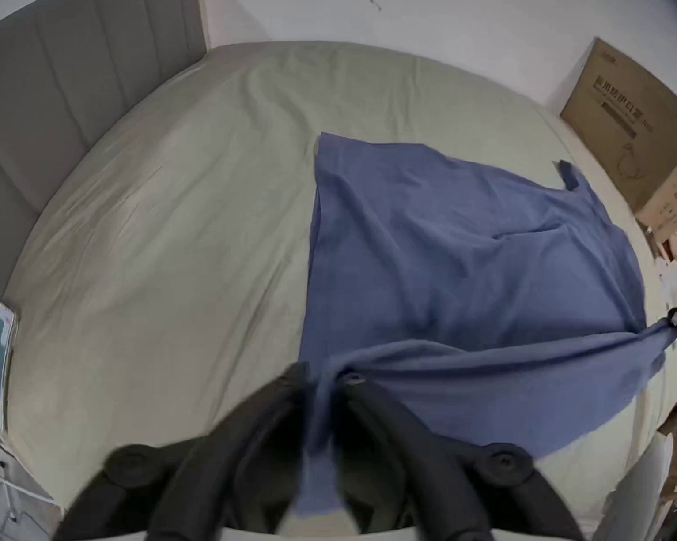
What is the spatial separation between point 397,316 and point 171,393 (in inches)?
7.31

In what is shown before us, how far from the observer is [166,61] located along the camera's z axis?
1.303 feet

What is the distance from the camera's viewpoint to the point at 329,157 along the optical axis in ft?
0.904

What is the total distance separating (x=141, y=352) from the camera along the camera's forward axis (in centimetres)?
15.5

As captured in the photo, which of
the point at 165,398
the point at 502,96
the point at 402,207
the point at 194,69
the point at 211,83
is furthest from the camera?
the point at 502,96

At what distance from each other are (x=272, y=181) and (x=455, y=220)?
201 millimetres

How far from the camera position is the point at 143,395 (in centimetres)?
14.0

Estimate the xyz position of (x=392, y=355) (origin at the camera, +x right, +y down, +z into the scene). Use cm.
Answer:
(3.9, 6.1, 17.1)

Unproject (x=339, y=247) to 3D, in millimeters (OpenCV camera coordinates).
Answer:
(1, -20, 219)

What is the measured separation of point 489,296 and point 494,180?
0.191m

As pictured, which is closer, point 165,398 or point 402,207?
point 165,398

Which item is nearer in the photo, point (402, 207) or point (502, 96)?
point (402, 207)

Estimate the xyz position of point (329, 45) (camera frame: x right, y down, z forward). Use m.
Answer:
(-0.010, -0.702, 0.577)

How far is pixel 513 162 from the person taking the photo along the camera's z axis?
341 millimetres

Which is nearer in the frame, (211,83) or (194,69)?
(211,83)

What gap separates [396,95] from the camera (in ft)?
1.297

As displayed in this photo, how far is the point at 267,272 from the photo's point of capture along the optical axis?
20.1 centimetres

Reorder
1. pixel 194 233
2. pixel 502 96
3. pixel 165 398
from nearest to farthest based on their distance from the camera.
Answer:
pixel 165 398 < pixel 194 233 < pixel 502 96

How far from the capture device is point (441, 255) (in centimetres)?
22.8

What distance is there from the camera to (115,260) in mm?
186

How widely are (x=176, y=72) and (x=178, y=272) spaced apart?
68.8 centimetres

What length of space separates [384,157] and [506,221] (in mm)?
173

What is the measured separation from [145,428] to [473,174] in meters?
0.451
